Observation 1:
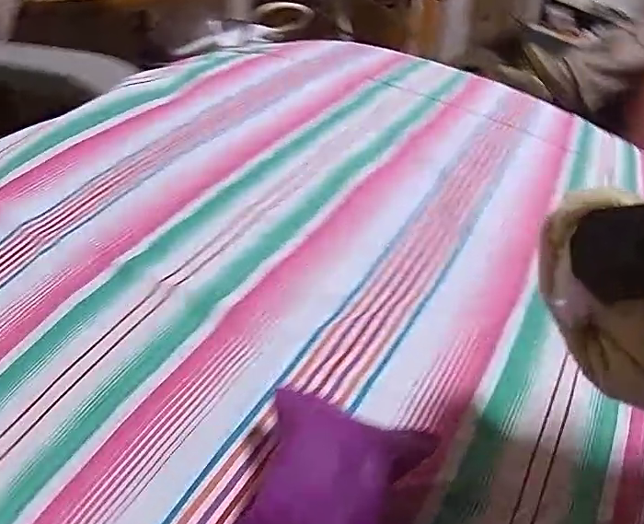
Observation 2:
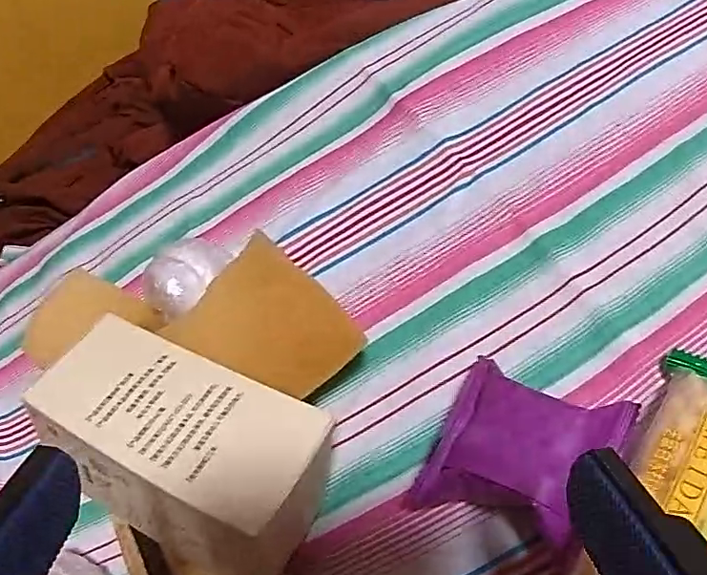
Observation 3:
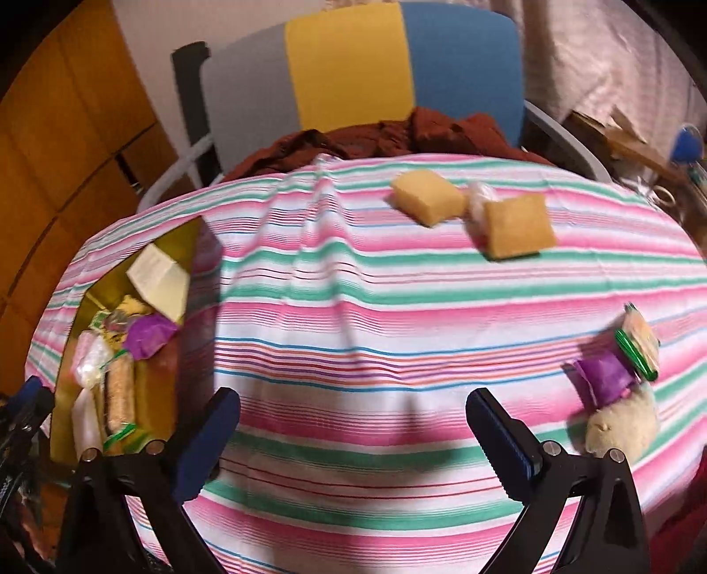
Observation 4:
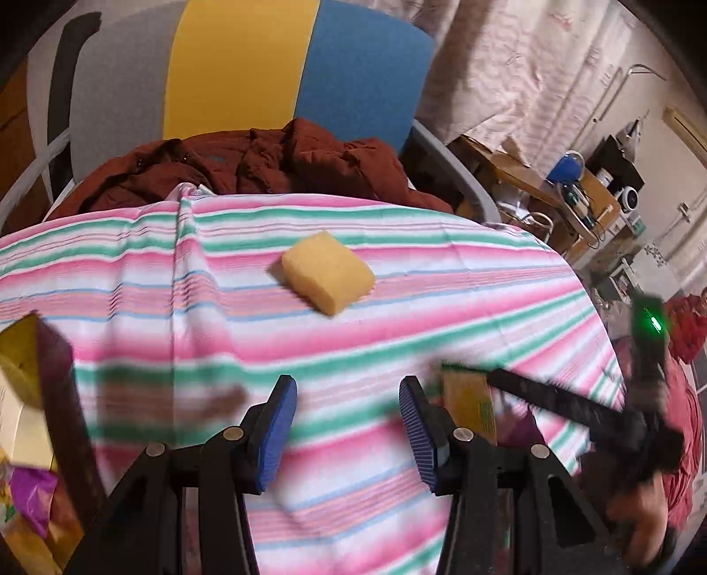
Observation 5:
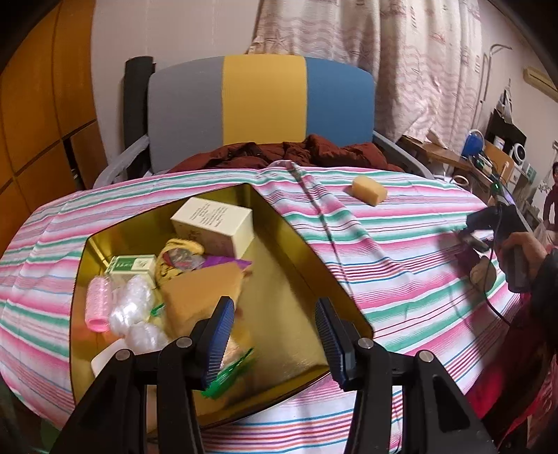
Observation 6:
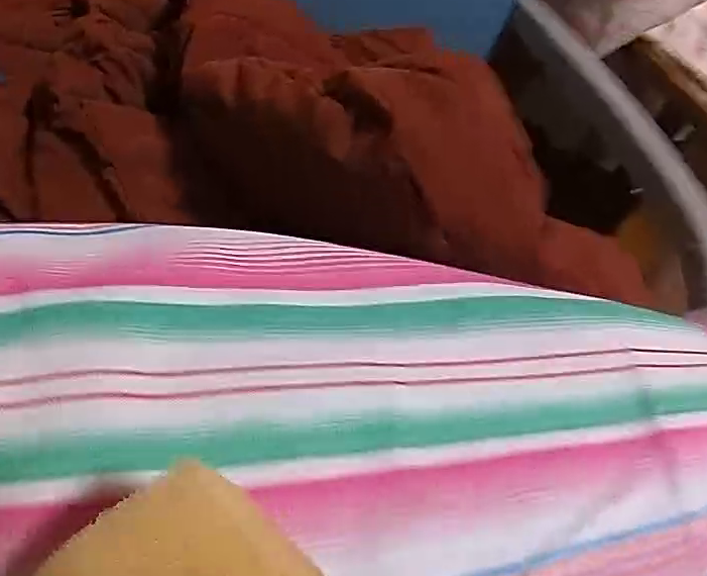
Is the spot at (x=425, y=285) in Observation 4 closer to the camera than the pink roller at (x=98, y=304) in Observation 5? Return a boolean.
false
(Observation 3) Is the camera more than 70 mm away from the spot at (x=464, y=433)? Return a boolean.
true
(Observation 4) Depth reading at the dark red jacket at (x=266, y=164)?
around 502 mm
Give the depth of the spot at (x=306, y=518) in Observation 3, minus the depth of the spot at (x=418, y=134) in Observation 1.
-277 mm
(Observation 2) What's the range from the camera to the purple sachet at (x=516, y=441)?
around 169 mm
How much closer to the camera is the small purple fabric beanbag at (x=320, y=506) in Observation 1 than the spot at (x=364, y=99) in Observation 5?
676 mm
